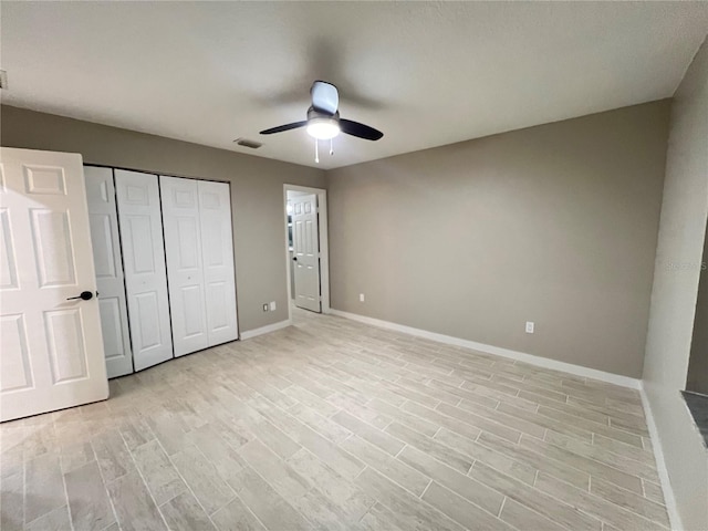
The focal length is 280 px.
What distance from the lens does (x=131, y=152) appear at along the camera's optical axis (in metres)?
2.86

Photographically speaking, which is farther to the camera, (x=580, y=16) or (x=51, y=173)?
(x=51, y=173)

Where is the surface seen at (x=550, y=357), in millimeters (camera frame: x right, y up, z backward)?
(2051, -965, -2959)

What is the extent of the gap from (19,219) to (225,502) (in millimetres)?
2498

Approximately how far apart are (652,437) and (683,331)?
0.94 meters

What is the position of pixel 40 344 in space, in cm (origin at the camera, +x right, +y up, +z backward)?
(-248, -63, -224)

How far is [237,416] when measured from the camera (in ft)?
7.36

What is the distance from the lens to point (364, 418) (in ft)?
7.22

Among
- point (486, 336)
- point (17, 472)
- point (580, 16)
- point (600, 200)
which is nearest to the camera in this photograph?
point (580, 16)

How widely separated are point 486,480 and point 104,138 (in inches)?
162

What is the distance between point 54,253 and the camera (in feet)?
7.39

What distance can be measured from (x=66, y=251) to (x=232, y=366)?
1.76 meters

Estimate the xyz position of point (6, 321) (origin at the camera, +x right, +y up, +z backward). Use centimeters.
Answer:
(-261, -42, -212)

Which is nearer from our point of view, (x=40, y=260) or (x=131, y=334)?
(x=40, y=260)

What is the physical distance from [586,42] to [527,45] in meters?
0.32

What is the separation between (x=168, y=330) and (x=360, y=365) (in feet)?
7.29

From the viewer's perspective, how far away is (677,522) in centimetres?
132

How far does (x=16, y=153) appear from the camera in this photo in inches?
81.3

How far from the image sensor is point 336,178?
4.71 meters

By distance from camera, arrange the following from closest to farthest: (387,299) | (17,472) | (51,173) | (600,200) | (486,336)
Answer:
(17,472) < (51,173) < (600,200) < (486,336) < (387,299)

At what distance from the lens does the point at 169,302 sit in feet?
10.6

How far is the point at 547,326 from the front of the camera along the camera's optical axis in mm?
2963

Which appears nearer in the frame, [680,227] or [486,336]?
[680,227]
